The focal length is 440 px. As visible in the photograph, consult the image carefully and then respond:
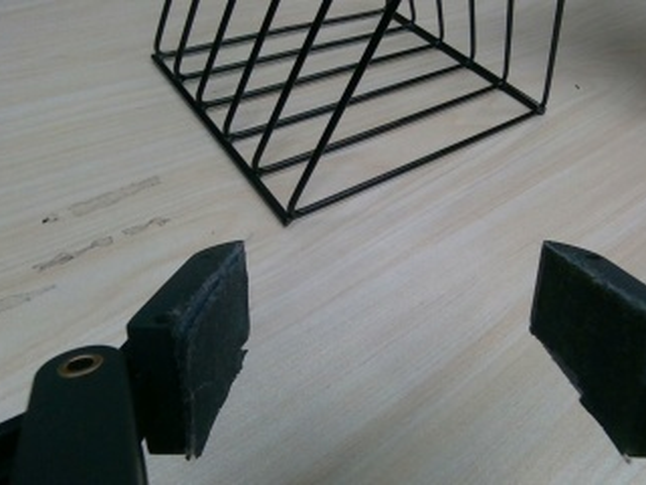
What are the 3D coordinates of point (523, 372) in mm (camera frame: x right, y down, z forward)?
(77, 50, 162)

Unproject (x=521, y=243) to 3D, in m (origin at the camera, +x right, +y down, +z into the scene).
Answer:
(0.095, 0.000, 0.203)

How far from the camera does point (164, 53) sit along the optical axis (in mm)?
282

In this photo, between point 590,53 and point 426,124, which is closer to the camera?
point 426,124

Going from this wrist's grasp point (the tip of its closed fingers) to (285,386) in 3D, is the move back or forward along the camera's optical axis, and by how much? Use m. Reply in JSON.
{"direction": "forward", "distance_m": 0.041}

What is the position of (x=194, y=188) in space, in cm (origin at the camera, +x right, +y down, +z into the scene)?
(-6.0, -2.5, 21.1)

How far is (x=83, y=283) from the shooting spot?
0.18 m

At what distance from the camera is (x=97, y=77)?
0.870 feet

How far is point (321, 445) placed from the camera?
142 mm

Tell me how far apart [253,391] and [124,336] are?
51mm

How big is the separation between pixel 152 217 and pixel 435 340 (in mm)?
132

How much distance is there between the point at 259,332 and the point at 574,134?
0.758 ft

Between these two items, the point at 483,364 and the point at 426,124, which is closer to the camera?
the point at 483,364

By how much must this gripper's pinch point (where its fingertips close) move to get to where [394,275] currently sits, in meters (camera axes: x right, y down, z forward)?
(0.013, 0.007, 0.074)

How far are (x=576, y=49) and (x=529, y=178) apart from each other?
0.624 feet

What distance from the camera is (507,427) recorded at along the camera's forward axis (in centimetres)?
14.8

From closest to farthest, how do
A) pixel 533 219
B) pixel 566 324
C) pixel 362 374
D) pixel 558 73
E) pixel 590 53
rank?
pixel 566 324 < pixel 362 374 < pixel 533 219 < pixel 558 73 < pixel 590 53

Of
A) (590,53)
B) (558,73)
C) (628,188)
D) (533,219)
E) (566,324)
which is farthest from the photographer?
(590,53)

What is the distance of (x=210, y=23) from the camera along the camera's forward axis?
0.32m

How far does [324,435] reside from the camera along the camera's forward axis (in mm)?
144

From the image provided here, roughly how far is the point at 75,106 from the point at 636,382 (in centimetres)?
27.4

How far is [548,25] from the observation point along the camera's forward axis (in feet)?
1.22

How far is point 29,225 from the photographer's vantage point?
0.629ft

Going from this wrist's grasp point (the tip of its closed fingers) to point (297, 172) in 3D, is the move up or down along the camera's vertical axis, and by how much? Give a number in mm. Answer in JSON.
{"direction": "up", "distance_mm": 43}

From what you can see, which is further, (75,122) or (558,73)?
(558,73)

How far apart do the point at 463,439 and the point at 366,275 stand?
2.86 inches

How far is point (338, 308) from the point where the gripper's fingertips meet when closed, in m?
0.07
